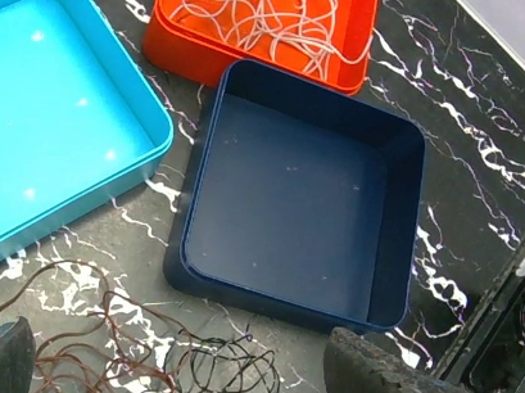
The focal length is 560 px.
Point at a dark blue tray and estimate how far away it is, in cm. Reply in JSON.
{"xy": [293, 234], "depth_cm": 47.7}
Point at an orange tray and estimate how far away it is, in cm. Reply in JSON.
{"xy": [186, 48], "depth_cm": 44.5}
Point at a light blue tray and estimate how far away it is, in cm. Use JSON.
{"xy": [5, 99], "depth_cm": 43.7}
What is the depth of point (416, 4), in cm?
57.3
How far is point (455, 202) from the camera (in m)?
0.532
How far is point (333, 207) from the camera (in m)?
0.492
